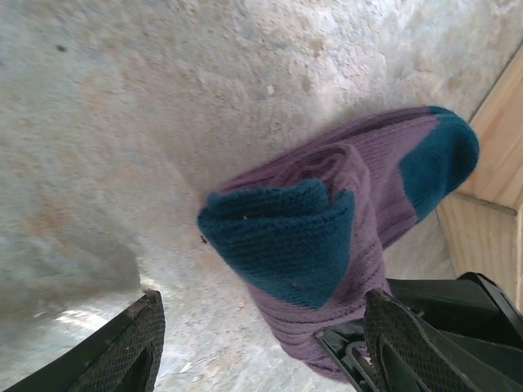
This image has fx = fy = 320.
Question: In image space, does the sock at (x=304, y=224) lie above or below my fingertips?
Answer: The sock at (x=304, y=224) appears above the fingertips in the photo.

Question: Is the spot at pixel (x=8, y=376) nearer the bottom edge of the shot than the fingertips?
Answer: Yes.

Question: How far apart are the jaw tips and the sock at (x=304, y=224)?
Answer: That's about 2.8 cm.

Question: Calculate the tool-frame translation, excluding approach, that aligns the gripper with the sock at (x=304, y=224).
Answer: Go 1.1 cm to the right and 2.5 cm up.

